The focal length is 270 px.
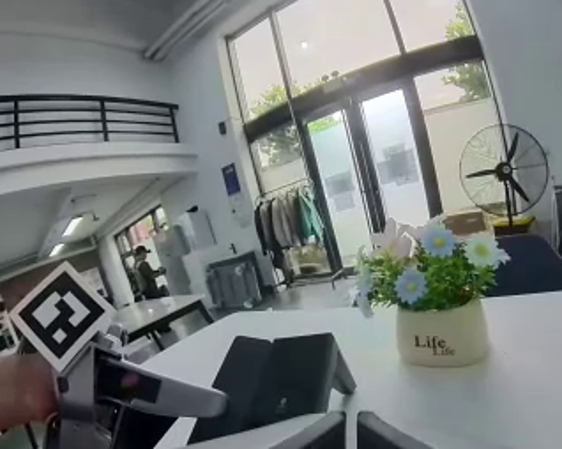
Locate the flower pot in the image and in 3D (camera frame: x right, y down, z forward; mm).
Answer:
(435, 322), at (171, 107, 249)

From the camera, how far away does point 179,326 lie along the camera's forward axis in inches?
159.10

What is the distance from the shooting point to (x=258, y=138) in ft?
14.08

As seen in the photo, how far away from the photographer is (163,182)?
526.8 cm

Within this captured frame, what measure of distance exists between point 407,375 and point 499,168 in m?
2.24

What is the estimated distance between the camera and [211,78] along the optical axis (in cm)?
437.6

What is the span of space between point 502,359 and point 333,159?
12.058ft

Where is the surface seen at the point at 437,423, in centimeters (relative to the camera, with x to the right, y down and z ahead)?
(13.7, 18.1, 17.1)

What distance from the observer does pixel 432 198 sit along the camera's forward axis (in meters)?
2.94

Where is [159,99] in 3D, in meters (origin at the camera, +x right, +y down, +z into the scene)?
(-2.194, -2.233, 4.756)

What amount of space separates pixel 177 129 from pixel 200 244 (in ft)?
6.99

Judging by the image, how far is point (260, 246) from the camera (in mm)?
4109

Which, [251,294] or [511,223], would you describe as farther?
[251,294]

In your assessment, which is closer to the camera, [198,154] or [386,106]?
[386,106]

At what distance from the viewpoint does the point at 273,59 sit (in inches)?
158.81

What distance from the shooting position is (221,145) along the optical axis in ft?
14.27

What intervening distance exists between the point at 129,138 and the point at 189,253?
2087 millimetres

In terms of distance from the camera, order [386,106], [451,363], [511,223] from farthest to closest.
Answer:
1. [386,106]
2. [511,223]
3. [451,363]
